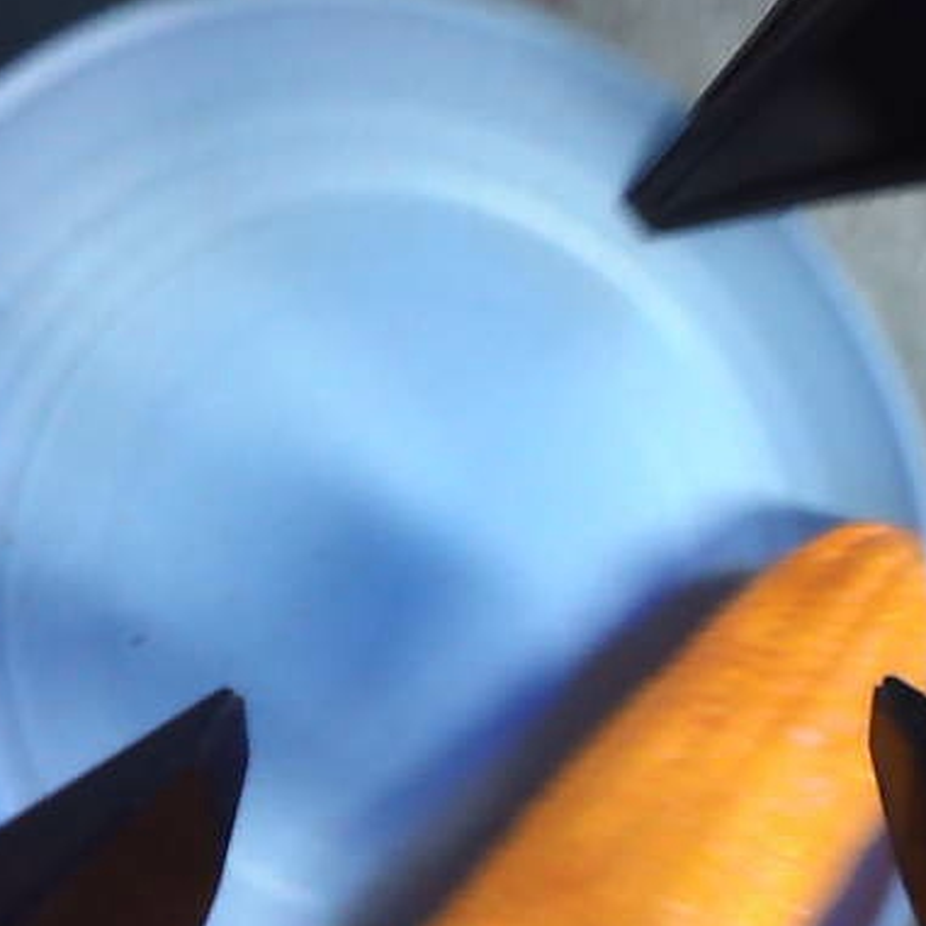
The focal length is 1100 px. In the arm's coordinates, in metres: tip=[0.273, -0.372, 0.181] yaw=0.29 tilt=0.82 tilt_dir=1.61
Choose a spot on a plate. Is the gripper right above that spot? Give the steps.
Plate: pixel (261, 356)
Going straight down, the gripper lands at: (406, 839)
Error right in the image ≈ -0.042 m
Error up in the image ≈ 0.084 m
Image right, in the arm's axes = (cos(yaw), sin(yaw)) = (cos(0.29), sin(0.29)) = (0.958, 0.286)
Image up, in the arm's axes = (-sin(yaw), cos(yaw)) = (-0.286, 0.958)
Move = error right * image right + error up * image up = -0.042 * (0.958, 0.286) + 0.084 * (-0.286, 0.958) = (-0.064, 0.068) m
Goal = tip + move = (0.273, -0.372) + (-0.064, 0.068) = (0.209, -0.304) m
Length of the move = sqrt((-0.064)^2 + 0.068^2) = 0.093 m
Lined up (within 0.02 m)? 0.093 >= 0.02, so no
